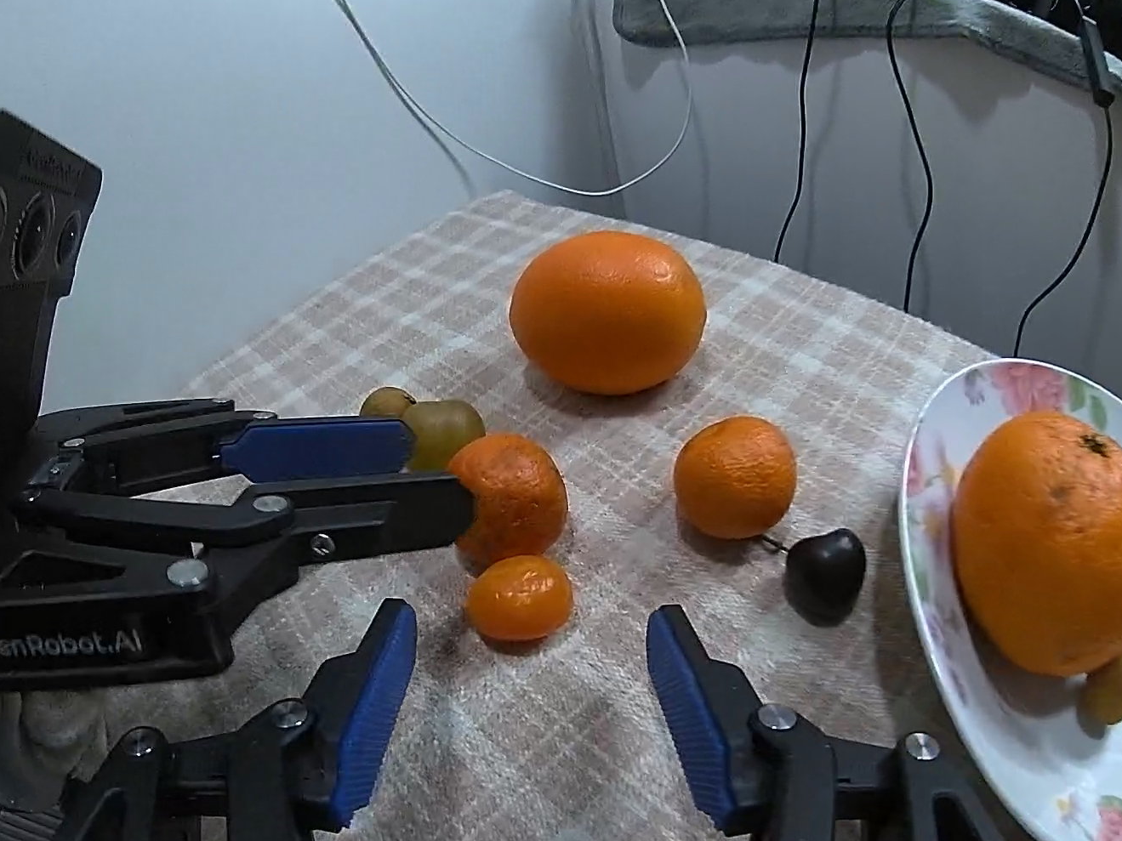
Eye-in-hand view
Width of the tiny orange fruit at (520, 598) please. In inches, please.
1.1 inches
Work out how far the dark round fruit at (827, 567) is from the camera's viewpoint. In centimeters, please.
12.3 centimeters
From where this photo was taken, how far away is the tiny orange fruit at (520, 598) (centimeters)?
13.4 centimeters
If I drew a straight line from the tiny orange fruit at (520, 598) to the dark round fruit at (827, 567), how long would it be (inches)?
3.3 inches
